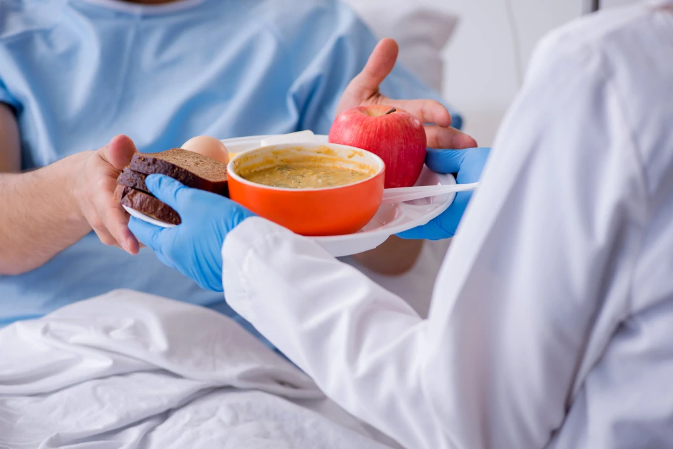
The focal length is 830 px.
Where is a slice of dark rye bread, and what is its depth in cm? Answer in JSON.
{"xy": [181, 169], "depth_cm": 68.0}
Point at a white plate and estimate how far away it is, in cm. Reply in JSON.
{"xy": [376, 224], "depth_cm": 71.8}
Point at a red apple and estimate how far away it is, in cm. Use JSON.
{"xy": [385, 139], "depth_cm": 74.9}
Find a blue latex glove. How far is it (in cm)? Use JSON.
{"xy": [192, 231], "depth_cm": 63.4}
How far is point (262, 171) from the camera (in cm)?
72.1
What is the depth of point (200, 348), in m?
0.82
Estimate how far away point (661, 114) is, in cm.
46.3
